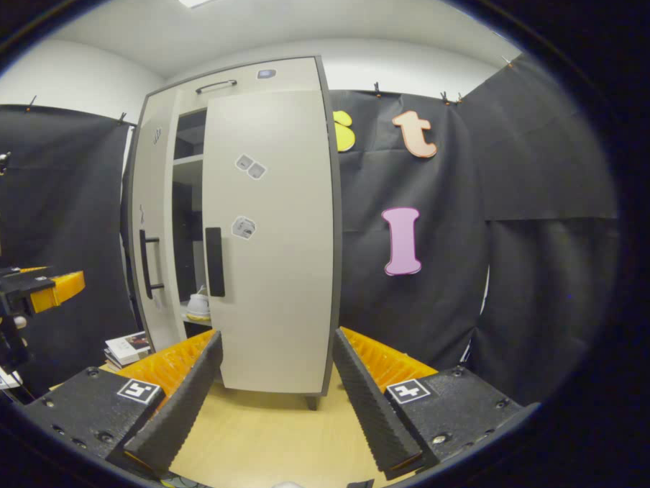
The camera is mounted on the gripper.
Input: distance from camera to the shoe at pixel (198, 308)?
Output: 46.0 cm
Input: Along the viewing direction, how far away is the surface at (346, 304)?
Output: 94.7 cm
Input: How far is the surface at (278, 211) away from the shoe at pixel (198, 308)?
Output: 32.4 cm
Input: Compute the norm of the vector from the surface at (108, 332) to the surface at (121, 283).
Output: 32.6 cm
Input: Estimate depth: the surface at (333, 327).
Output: 44.6 cm
